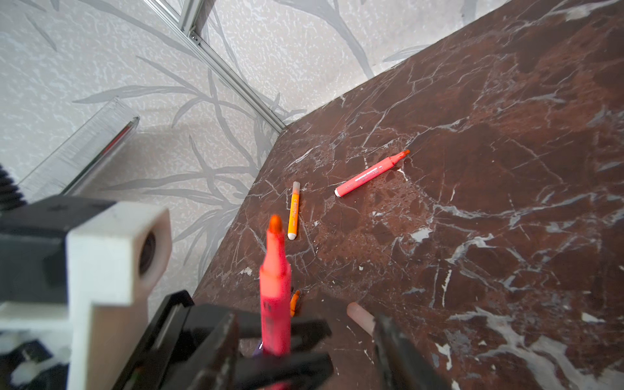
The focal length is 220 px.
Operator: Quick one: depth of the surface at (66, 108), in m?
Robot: The camera is separated from the surface at (66, 108) by 0.502 meters.
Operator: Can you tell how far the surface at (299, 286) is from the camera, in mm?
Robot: From the viewpoint of this photo, the surface at (299, 286) is 327 millimeters away.
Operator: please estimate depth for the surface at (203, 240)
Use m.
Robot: Along the camera's viewing axis, the surface at (203, 240) is 0.667 meters out.
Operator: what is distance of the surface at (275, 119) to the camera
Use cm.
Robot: The depth of the surface at (275, 119) is 81.5 centimeters.
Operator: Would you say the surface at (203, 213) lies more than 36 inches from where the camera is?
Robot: No.
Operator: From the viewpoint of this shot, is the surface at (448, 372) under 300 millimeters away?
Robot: Yes.
